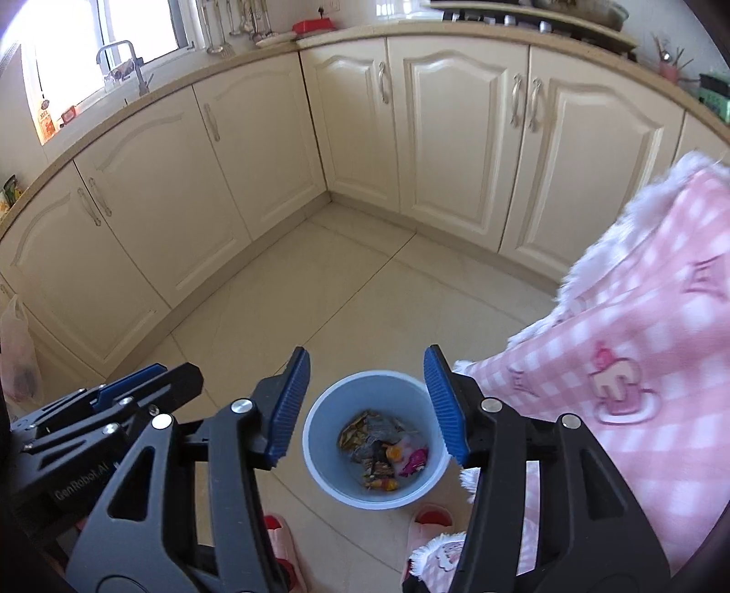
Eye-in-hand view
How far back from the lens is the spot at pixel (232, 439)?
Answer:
~5.9 cm
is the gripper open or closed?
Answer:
it's open
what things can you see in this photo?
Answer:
there are cream cupboards, a countertop with a tap, a tiled floor, a round bin with stuff in it, pink checked fabric and a black and blue gripper.
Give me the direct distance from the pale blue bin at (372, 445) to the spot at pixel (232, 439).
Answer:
~60.3 cm
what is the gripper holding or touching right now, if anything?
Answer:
it doesn't look like it's holding anything, there's just empty space between its fingers.
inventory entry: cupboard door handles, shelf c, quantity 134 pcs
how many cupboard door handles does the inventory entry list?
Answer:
134 pcs
